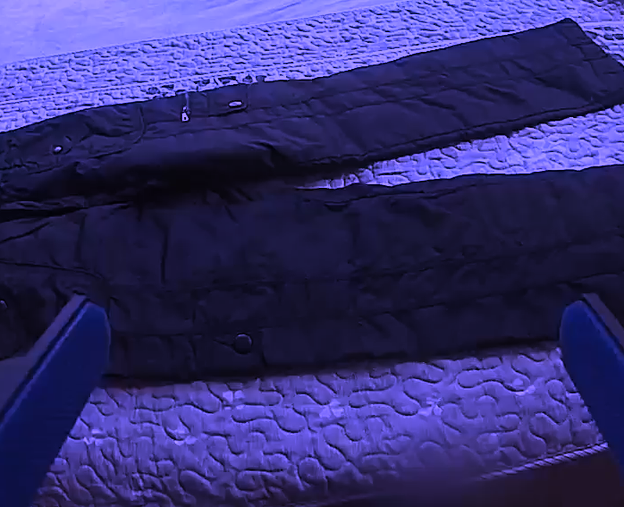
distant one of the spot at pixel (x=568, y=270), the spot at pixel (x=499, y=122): spot at pixel (x=499, y=122)
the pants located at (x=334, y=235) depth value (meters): 0.58
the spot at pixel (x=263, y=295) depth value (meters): 0.55
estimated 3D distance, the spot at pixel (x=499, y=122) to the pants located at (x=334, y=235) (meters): 0.27
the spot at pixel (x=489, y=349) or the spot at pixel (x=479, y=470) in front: spot at pixel (x=479, y=470)
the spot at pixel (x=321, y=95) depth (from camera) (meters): 0.74
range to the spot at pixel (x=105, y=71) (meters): 0.86
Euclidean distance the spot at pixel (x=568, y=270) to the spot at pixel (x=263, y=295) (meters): 0.31
